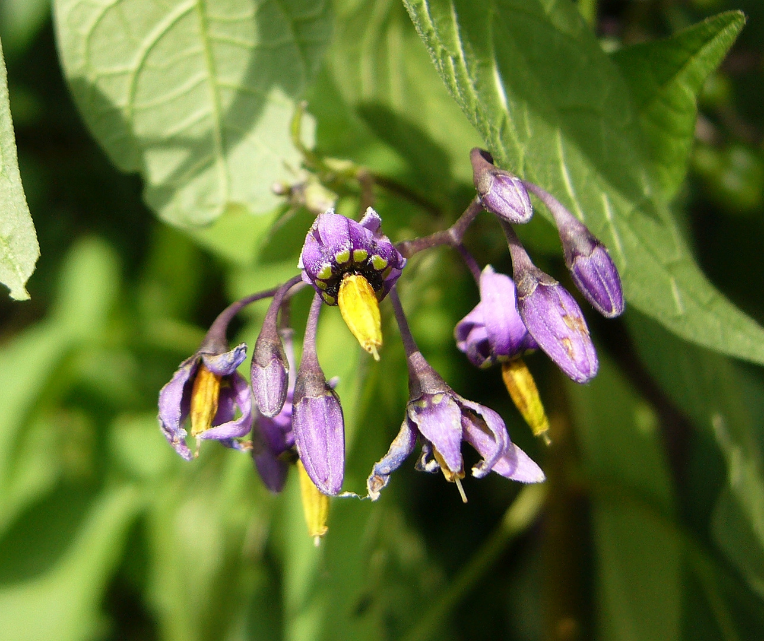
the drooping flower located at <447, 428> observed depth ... 0.07 m
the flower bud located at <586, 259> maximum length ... 0.01 m
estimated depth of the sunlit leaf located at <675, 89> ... 0.09 m
